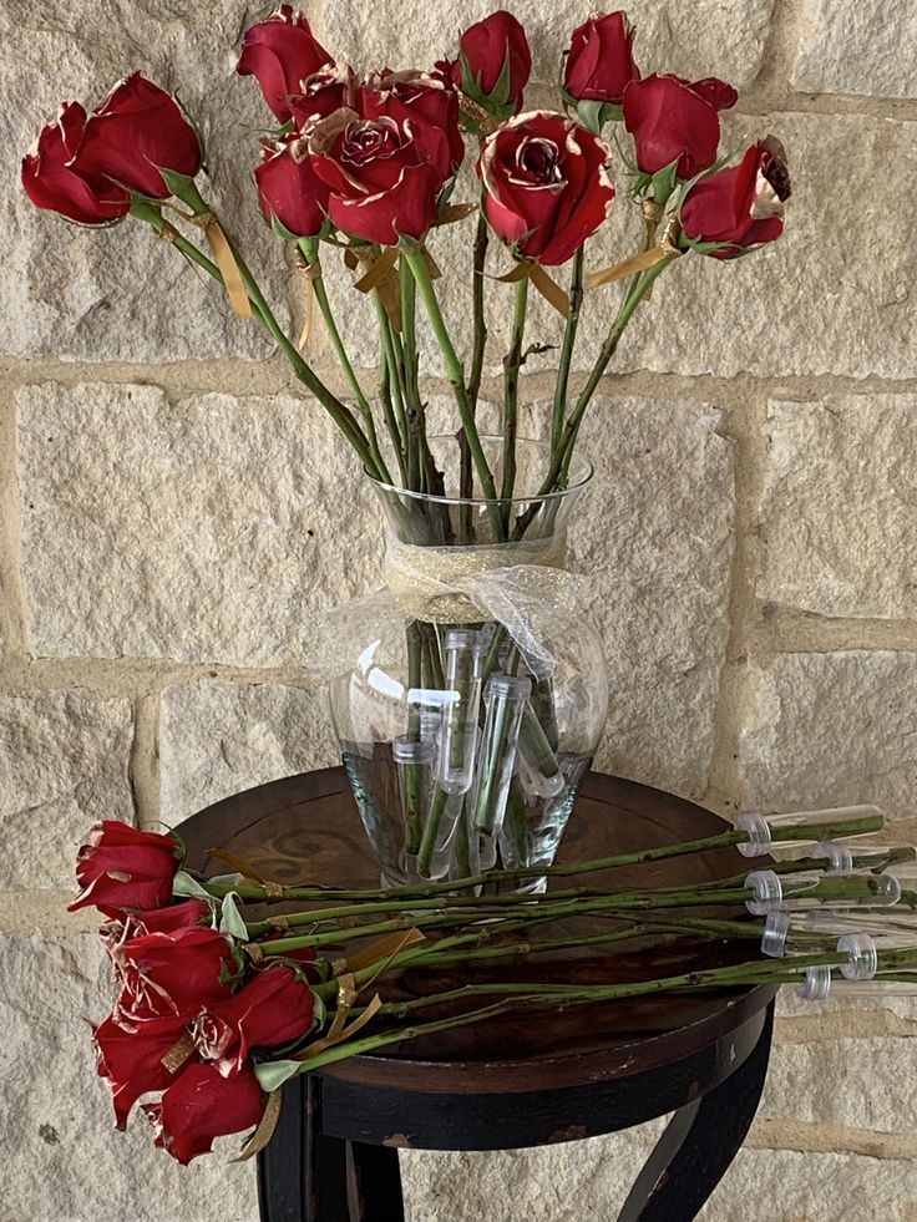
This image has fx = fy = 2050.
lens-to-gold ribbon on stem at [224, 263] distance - 1.2 meters
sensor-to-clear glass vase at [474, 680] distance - 1.2 meters
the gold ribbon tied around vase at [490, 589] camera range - 1.2 meters
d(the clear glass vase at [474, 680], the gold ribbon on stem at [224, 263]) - 0.3 meters
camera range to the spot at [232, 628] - 1.5 meters
